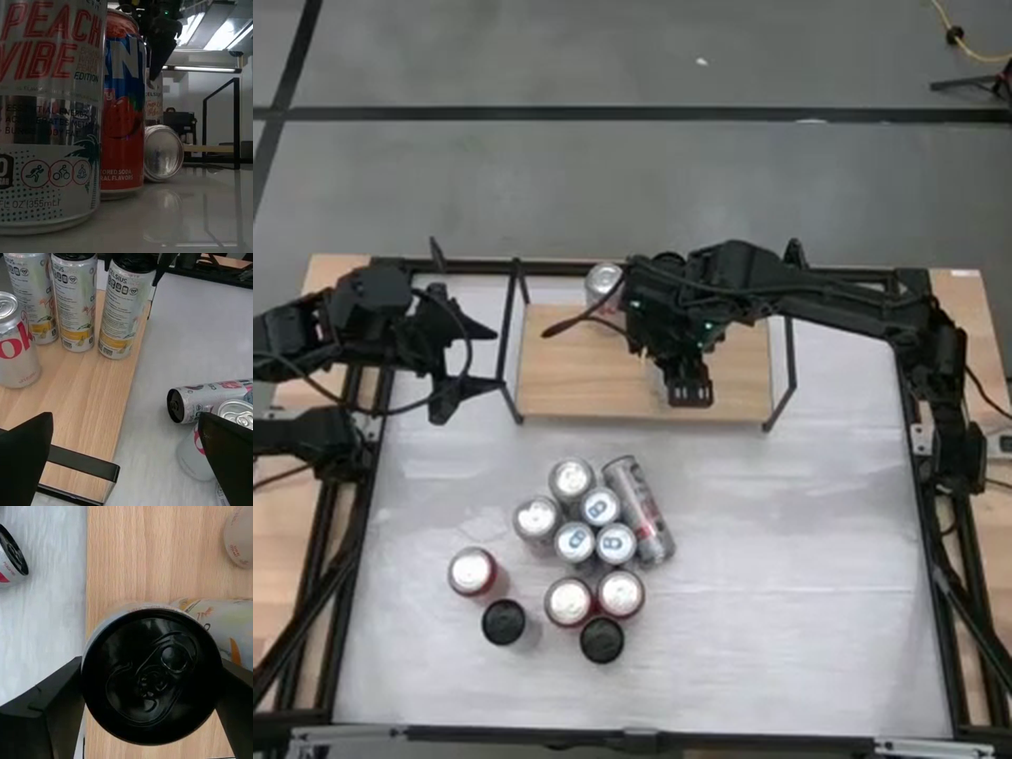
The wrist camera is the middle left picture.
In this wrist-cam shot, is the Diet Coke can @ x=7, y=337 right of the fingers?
No
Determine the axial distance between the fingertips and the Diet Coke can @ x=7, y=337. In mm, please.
Roughly 161 mm.
